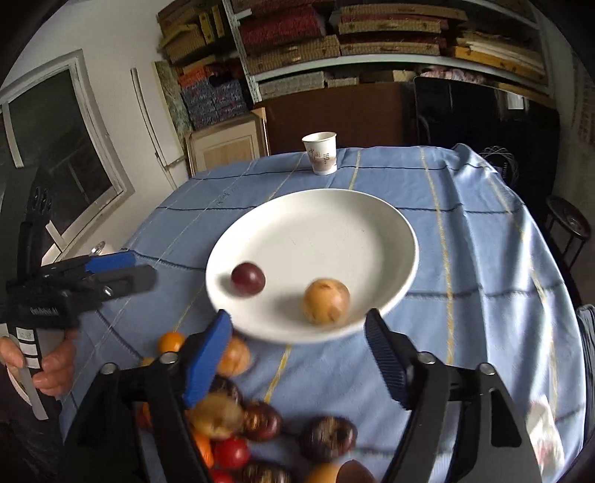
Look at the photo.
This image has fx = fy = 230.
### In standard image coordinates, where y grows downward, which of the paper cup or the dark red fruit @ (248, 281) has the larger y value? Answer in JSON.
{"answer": "the dark red fruit"}

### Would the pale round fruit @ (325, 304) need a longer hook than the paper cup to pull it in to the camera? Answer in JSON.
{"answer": "no"}

